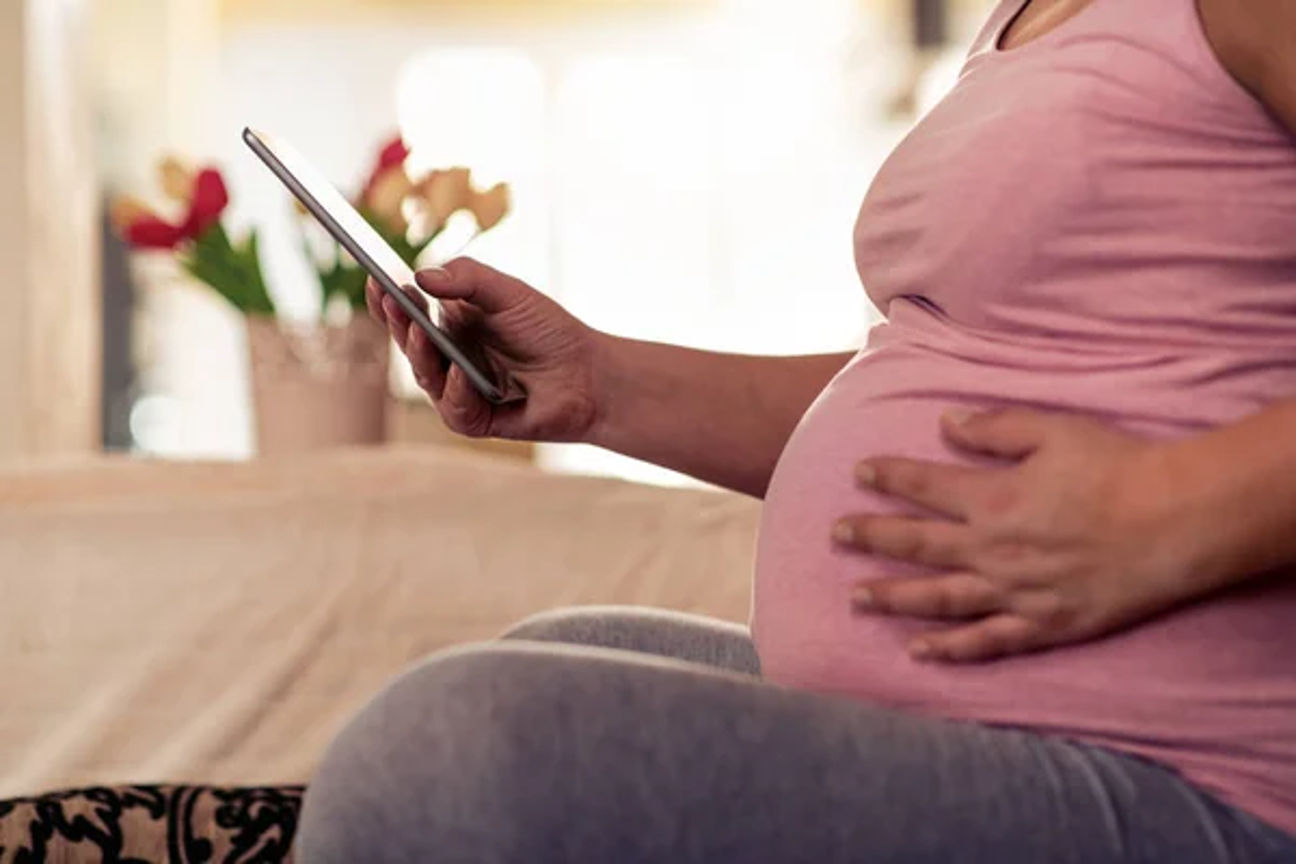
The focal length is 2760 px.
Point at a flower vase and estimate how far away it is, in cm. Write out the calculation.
Pixel: (318, 385)
Endpoints: (253, 387), (387, 383)
Size in the image = √((387 - 253)² + (387 - 383)²) = 134 px
Real size ≈ 12.7 cm
Depth = focal length · real size / size in the image = 2760 · 12.7 / 134 = 261.6 cm
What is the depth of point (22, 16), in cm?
336.1
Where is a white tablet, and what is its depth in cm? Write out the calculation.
Pixel: (374, 258)
Endpoints: (251, 130), (508, 400)
Size in the image = √((508 - 251)² + (400 - 130)²) = 373 px
Real size ≈ 18.5 cm
Depth = focal length · real size / size in the image = 2760 · 18.5 / 373 = 136.9 cm
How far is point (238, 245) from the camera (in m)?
2.739
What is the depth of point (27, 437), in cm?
335.9
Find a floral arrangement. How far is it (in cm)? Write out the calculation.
Pixel: (333, 266)
Endpoints: (126, 240), (510, 206)
Size in the image = √((510 - 126)² + (240 - 206)²) = 386 px
Real size ≈ 37.5 cm
Depth = focal length · real size / size in the image = 2760 · 37.5 / 386 = 268.1 cm
